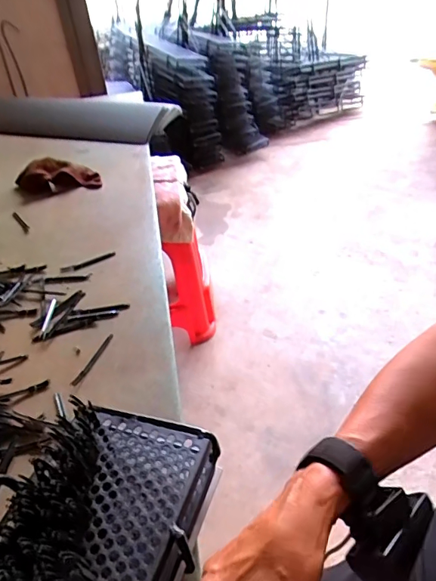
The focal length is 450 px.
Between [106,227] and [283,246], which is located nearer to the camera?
[106,227]

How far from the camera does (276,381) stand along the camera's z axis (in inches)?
49.34

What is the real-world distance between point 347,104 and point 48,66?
1.394 m

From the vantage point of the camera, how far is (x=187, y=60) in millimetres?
1626

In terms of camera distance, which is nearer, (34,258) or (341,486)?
(341,486)

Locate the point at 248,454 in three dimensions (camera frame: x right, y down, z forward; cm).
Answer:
(7.3, 39.6, 109.0)

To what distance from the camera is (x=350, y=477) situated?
30.0cm

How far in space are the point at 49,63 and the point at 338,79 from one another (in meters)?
1.291

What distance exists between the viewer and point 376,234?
167.3 centimetres

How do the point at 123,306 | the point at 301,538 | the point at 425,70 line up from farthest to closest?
the point at 425,70, the point at 123,306, the point at 301,538

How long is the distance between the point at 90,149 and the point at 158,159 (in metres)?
0.203

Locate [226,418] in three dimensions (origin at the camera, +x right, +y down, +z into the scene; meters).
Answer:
(0.021, 0.324, 1.144)

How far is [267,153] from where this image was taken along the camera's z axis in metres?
2.061

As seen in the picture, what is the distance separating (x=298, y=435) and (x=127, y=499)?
81.4 centimetres

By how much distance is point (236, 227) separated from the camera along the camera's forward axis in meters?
1.758

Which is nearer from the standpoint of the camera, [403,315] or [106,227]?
[106,227]

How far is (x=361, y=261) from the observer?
158.9 cm

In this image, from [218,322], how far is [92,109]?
70.5 centimetres

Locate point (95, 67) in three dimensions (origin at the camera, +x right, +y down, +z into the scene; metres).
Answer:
(-0.476, -0.866, 1.749)

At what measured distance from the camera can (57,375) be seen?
58.4 cm

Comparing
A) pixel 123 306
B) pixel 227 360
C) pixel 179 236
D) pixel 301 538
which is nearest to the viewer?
pixel 301 538

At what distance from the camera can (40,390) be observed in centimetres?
57.3

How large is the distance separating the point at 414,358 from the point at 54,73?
6.061 feet
